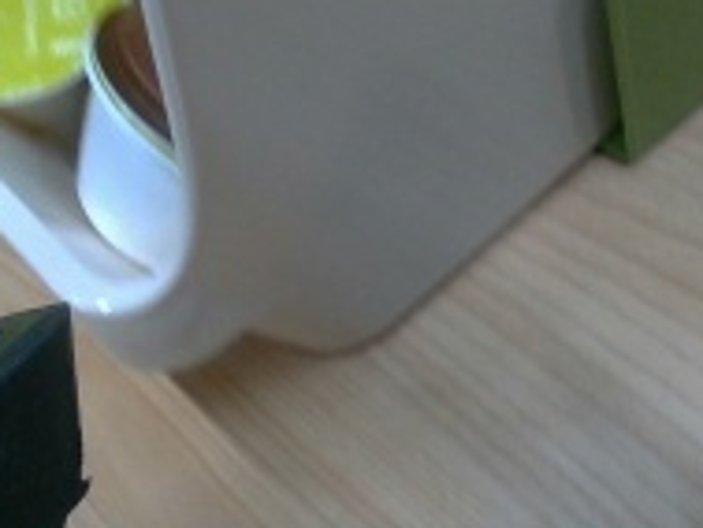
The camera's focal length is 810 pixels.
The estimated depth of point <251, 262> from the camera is 12.8 centimetres.
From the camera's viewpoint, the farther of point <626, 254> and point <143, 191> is point <626, 254>.
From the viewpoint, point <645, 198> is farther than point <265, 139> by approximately 8.6 centimetres.
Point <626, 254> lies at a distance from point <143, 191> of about 11.5 centimetres.
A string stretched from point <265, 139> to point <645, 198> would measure 12.0 centimetres.
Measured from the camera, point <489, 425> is 16.3 centimetres away.
